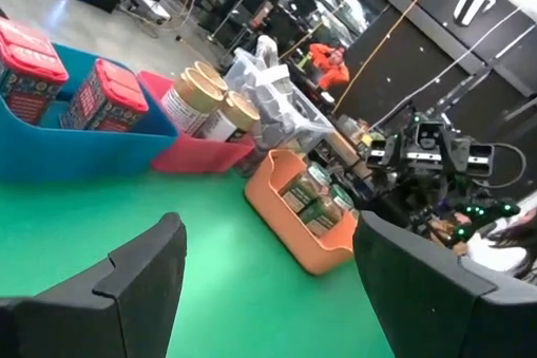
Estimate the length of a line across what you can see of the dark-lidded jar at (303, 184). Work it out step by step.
Real span ≈ 4.7 cm
Endpoints: (296, 175), (315, 198)
Apparent span = √((315 - 296)² + (198 - 175)²) = 30 px
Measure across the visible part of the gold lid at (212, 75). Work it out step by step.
Real span ≈ 5.7 cm
Endpoints: (196, 61), (227, 89)
Apparent span = √((227 - 196)² + (89 - 61)²) = 42 px
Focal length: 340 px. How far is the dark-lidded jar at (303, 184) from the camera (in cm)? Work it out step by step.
Depth = focal length · real span / apparent span = 340 · 4.7 / 30 = 53.3 cm
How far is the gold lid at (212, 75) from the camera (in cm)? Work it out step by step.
Depth = focal length · real span / apparent span = 340 · 5.7 / 42 = 46.1 cm
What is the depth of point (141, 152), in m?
0.365
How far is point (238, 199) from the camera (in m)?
0.543
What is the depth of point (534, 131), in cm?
382.6
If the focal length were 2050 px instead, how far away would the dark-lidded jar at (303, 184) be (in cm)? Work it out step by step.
Depth = focal length · real span / apparent span = 2050 · 4.7 / 30 = 321.2 cm
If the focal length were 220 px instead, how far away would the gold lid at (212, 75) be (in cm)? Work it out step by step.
Depth = focal length · real span / apparent span = 220 · 5.7 / 42 = 29.9 cm
